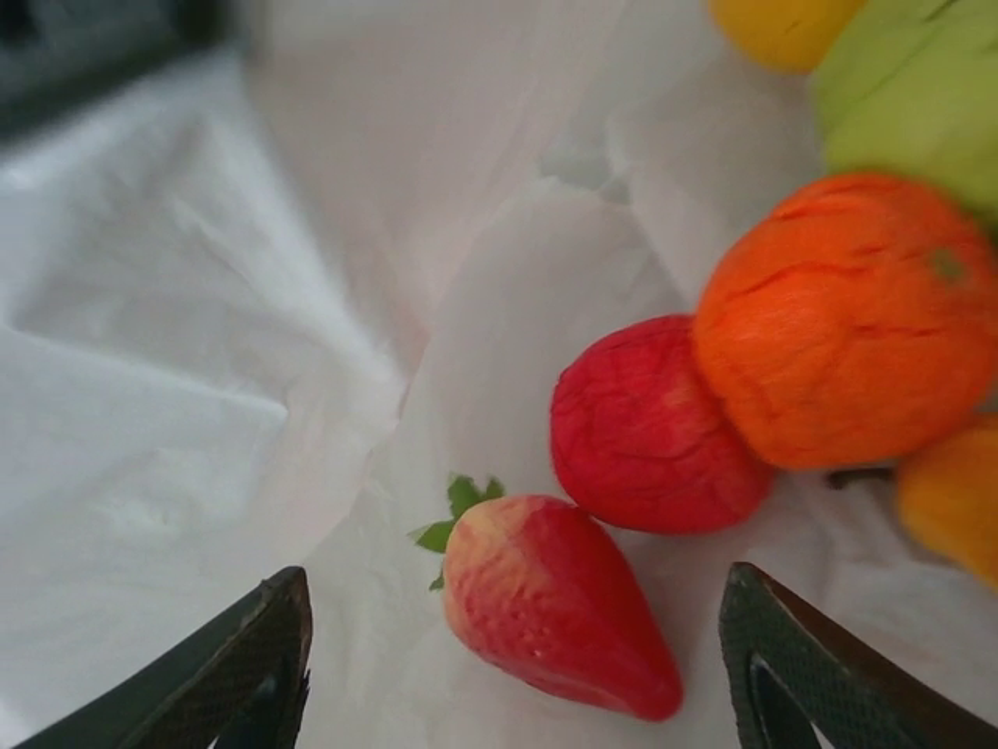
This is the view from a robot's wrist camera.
Find the left/right offset of the strawberry relative to the tips of the gripper. I need it in inches. Use signs: + is left.
-0.5
How much do the fingers need to go left or right to get in line with the red apple? I need it in inches. Count left as positive.
-1.3
Gripper vs the strawberry in the camera picture: move up or move down to point straight at it?
down
what's the forward distance to the red apple from the fingertips along the gripper's pointing direction
I need it in inches.
2.3
Please estimate how far the strawberry lies ahead of the gripper tips along its pointing axis. I need it in inches.
1.7
